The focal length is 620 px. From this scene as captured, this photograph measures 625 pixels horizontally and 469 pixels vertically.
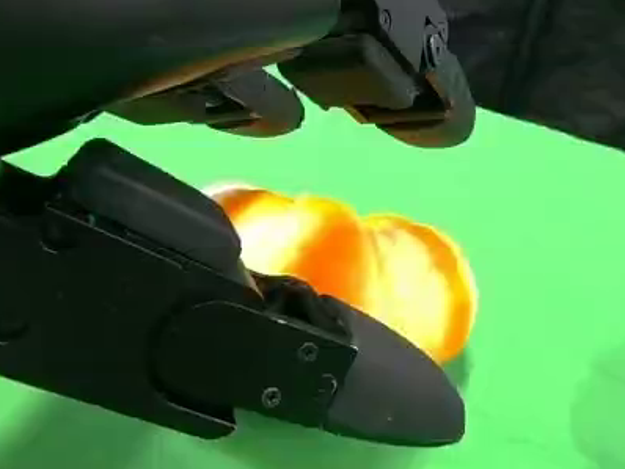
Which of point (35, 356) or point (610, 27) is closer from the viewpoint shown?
point (35, 356)

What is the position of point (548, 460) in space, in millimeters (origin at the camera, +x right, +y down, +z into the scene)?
(68, 65, 176)

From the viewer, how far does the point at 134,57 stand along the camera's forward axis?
0.066 metres

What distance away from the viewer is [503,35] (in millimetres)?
830

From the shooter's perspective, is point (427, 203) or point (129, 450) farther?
point (427, 203)

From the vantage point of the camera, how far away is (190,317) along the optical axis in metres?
0.092

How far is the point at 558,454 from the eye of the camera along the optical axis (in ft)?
0.585

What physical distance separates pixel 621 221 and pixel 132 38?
327 mm

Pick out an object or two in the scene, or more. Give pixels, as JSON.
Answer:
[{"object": "roll", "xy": [352, 262]}]

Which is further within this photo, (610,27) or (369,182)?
(610,27)

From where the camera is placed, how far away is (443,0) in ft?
2.749

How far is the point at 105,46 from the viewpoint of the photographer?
0.063m

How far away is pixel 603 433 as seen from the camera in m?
0.188

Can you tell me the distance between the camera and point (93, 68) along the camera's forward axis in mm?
64

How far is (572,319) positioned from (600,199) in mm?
142

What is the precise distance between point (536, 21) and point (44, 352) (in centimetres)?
84.7

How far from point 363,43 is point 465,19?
0.802 m

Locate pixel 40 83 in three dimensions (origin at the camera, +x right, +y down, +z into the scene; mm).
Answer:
(-27, -15, 62)
